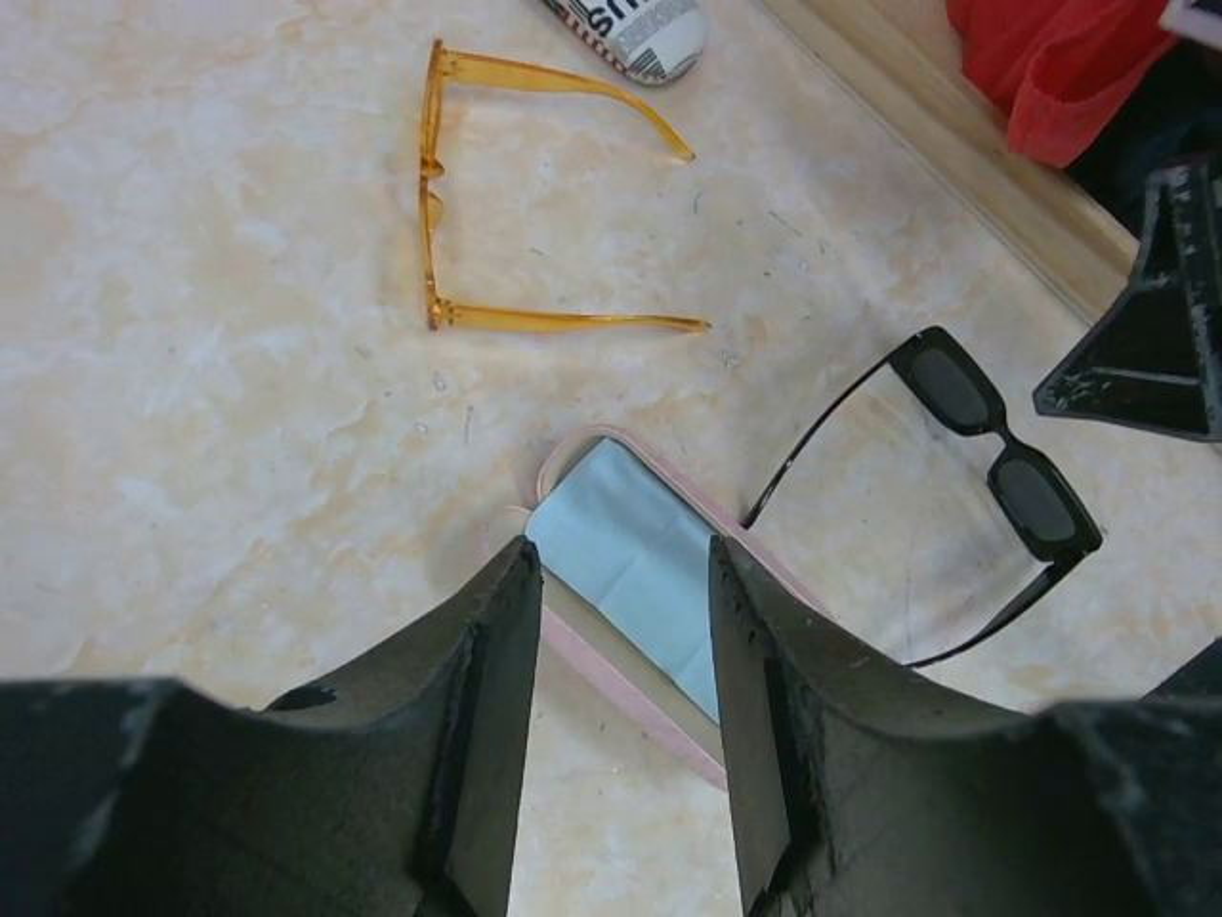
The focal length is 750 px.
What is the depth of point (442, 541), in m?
0.34
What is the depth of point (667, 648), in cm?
33.9
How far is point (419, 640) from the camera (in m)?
0.09
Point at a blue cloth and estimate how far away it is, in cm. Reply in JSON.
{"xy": [613, 530], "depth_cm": 34.2}
